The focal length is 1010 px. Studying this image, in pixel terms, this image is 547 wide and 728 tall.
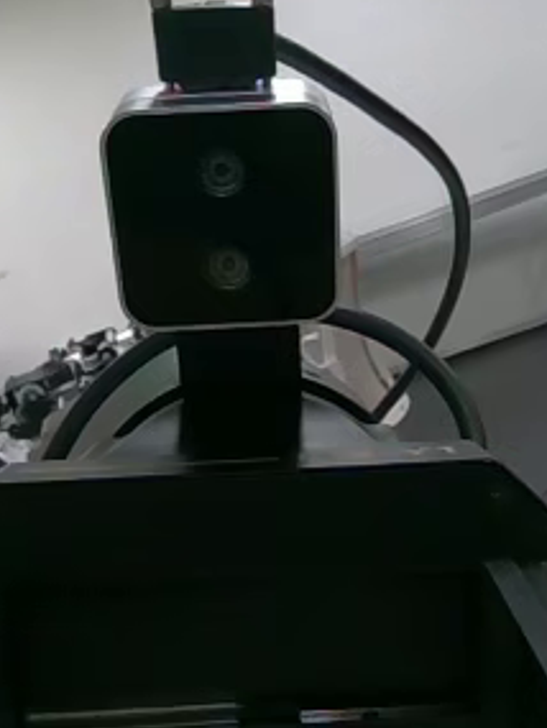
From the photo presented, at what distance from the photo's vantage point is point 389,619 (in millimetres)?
179

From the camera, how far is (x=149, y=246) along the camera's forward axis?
0.624 ft

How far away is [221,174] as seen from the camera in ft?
0.60

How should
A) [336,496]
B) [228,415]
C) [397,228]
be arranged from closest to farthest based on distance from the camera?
1. [336,496]
2. [228,415]
3. [397,228]

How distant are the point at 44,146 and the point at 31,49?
425mm

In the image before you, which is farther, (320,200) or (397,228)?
(397,228)

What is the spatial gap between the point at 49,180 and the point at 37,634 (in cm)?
464.4

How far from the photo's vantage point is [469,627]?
17.9cm

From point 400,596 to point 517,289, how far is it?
4.50m

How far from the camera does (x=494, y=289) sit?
454.5cm

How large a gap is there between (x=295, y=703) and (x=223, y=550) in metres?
0.03

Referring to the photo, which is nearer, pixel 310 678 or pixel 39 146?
pixel 310 678

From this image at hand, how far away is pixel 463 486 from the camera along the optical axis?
176 millimetres

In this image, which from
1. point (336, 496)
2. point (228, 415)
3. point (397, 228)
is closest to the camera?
point (336, 496)

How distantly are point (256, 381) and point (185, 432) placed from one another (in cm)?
1.9

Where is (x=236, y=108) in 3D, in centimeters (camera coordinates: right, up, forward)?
(-0.6, 4.5, 17.8)

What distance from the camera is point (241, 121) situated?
17.9cm

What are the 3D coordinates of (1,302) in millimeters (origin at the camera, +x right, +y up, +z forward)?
(-1268, 283, 4742)

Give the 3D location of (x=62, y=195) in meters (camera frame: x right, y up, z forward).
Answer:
(-0.957, 0.764, 4.637)

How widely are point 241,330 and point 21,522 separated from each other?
0.06 metres

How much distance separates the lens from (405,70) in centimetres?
438.0

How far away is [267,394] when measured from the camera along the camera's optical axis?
0.22m

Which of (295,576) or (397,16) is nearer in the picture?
(295,576)
